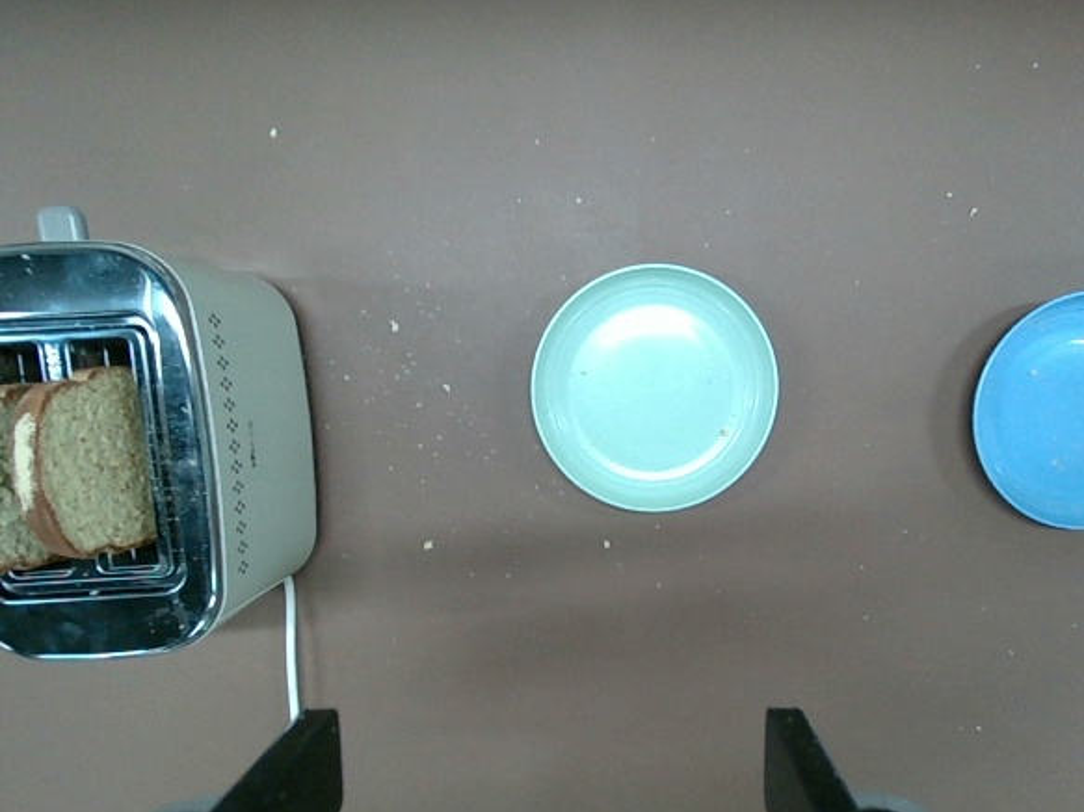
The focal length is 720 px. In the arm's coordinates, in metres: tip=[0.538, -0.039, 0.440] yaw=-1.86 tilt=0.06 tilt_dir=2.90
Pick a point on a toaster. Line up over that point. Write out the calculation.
Toaster: at (251, 445)
Spot straight below the gripper: (587, 447)
Offset right in the image ≈ -0.222 m
Offset up in the image ≈ 0.024 m
Image right, in the arm's axes = (cos(yaw), sin(yaw)) = (cos(-1.86), sin(-1.86)) = (-0.285, -0.958)
Image up, in the arm's axes = (-sin(yaw), cos(yaw)) = (0.958, -0.285)
Move = offset right * image right + offset up * image up = -0.222 * (-0.285, -0.958) + 0.024 * (0.958, -0.285) = (0.086, 0.206) m
New position = tip + move = (0.538, -0.039) + (0.086, 0.206) = (0.624, 0.167) m
Distance to move = sqrt(0.086^2 + 0.206^2) = 0.223 m
Lined up already (within 0.02 m)? 0.223 >= 0.02, so no
